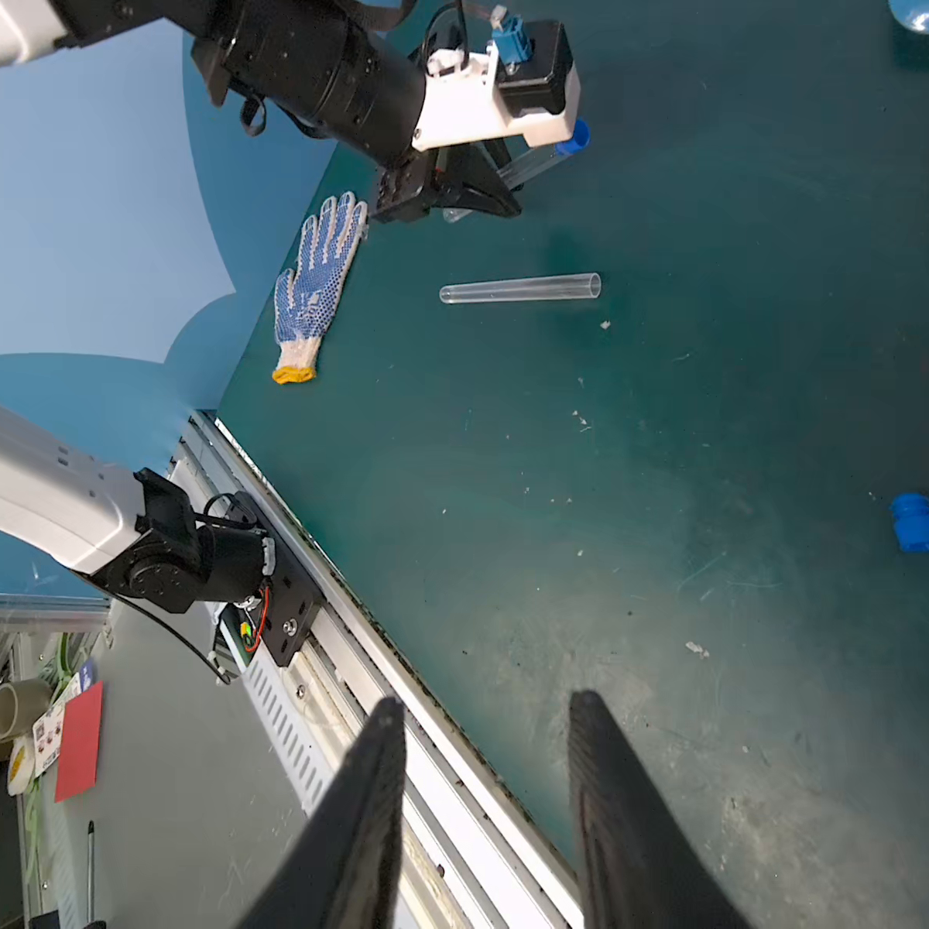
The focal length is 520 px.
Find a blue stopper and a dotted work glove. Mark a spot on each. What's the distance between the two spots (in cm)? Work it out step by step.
Blue stopper: at (916, 520), depth ~ 21.3 cm
Dotted work glove: at (306, 292), depth ~ 60.4 cm
Difference in the image plane ~ 41.9 cm
Depth difference = 60.4 - 21.3 = 39.1 cm
Total distance = sqrt(difference in the image plane**2 + depth difference**2) = sqrt(41.9**2 + 39.1**2) = 57.3 cm
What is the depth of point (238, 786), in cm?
45.7
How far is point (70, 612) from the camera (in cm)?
69.3
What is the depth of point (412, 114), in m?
0.30
